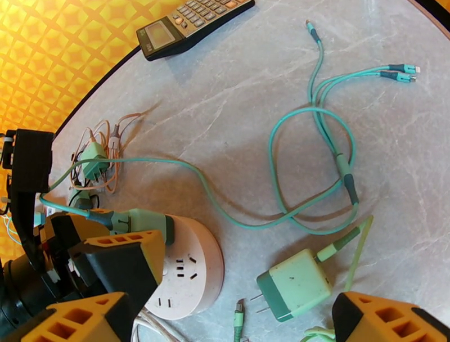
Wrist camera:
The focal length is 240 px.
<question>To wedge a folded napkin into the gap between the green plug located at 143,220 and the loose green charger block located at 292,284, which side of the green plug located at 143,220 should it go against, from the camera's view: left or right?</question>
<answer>right</answer>
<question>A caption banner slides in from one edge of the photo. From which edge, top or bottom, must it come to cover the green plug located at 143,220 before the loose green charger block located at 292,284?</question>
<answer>top</answer>
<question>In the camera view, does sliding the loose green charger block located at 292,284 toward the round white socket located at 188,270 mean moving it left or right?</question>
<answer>left</answer>
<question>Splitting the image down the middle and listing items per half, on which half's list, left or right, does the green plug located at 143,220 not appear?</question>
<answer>right</answer>
